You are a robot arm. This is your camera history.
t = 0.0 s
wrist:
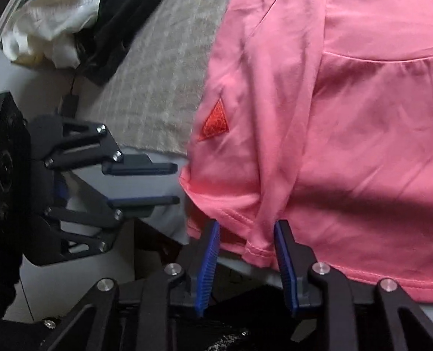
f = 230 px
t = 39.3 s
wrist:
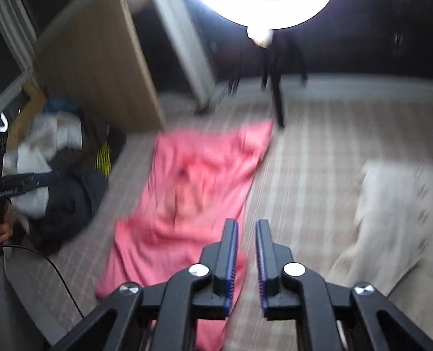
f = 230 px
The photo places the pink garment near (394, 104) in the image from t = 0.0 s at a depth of 95 mm.
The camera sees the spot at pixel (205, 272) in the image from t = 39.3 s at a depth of 83 mm.
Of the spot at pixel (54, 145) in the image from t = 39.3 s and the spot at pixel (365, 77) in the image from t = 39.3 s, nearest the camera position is the spot at pixel (365, 77) in the image from t = 39.3 s.
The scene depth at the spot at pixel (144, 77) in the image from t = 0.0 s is 272 mm.
